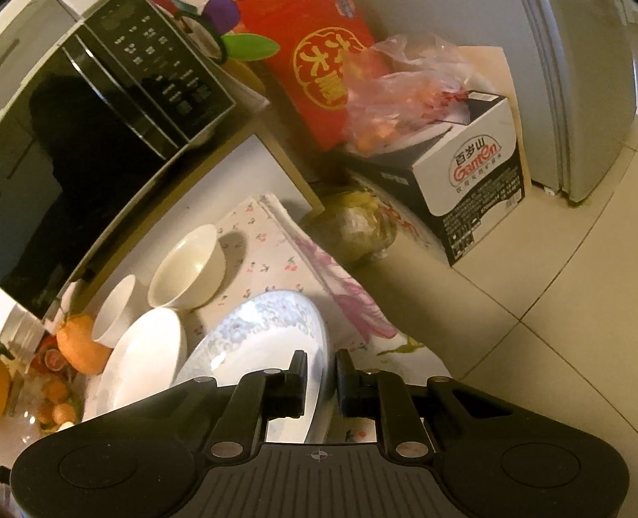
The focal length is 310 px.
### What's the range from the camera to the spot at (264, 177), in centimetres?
Approximately 46.9 cm.

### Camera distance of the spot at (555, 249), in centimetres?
Approximately 45.8 cm.

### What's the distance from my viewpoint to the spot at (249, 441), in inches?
Approximately 2.2 in.

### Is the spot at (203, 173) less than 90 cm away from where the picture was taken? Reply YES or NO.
YES.

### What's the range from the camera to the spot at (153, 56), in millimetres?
Approximately 283 mm.

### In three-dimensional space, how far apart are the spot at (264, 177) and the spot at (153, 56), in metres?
Approximately 0.249 m.

